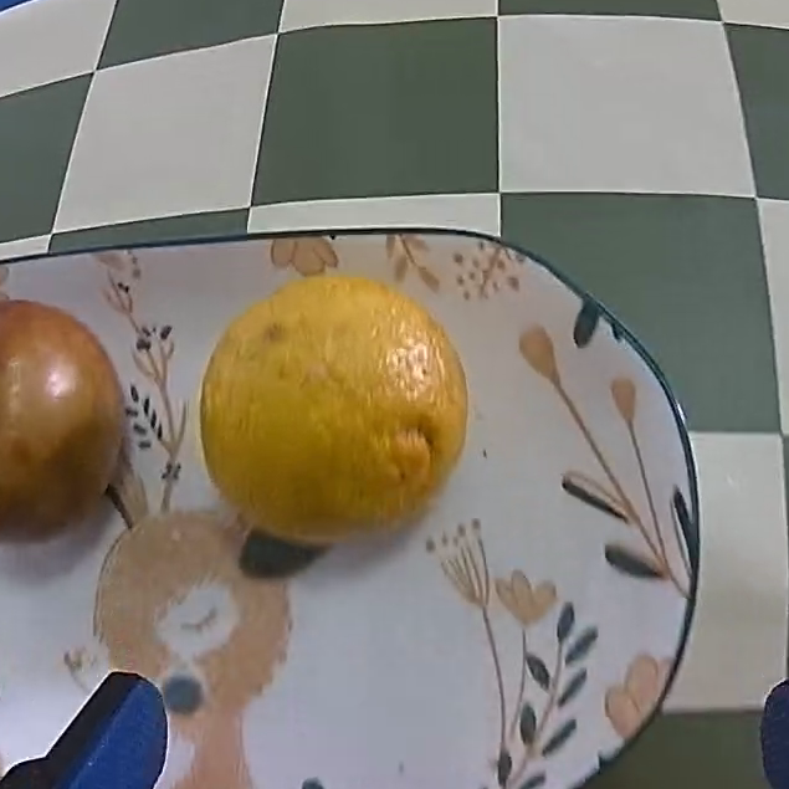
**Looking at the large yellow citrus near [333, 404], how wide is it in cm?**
5.9 centimetres.

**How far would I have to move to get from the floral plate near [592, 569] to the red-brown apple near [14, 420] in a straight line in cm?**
14.8 centimetres.

